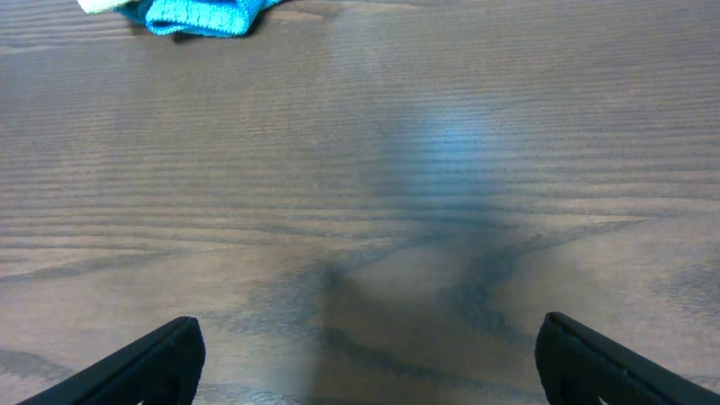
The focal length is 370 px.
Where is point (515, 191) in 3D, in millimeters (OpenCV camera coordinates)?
(84, -6, 200)

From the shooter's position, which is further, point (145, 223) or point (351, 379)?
point (145, 223)

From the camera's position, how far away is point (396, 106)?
23.3 centimetres

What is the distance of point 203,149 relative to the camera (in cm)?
23.3

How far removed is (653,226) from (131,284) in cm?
27.8

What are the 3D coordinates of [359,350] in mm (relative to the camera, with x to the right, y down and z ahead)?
(-2, 70, 174)

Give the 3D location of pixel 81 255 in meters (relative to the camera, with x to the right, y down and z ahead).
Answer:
(-0.163, 0.031, 0.209)

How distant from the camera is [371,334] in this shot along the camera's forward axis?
0.579ft

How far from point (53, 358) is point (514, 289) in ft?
0.776

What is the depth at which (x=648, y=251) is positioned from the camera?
0.180 m

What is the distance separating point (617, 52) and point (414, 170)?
15.8 cm

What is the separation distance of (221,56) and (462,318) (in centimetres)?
24.2

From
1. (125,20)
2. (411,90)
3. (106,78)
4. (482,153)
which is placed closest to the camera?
(482,153)

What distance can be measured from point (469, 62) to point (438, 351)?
18.2 cm

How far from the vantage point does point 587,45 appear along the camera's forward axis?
24.0 cm

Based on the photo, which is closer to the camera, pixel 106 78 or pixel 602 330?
pixel 602 330

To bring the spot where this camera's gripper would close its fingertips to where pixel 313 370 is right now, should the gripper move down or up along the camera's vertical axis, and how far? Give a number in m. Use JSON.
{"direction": "down", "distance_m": 0.046}

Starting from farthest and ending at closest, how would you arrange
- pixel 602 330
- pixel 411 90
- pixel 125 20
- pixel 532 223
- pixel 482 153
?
pixel 125 20
pixel 411 90
pixel 482 153
pixel 532 223
pixel 602 330

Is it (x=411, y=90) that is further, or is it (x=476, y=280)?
(x=411, y=90)

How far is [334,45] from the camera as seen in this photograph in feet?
0.858

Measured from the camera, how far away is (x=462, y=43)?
251 mm

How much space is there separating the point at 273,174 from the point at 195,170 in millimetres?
52

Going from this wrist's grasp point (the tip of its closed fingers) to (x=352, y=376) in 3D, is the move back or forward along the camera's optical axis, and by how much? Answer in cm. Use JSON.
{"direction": "forward", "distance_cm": 7.4}

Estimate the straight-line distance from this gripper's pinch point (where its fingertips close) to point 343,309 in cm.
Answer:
9.0

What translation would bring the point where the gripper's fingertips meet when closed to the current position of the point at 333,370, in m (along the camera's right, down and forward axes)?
(-0.013, 0.045, 0.076)

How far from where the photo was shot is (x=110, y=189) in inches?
8.92

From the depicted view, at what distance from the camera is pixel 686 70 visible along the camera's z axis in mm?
223
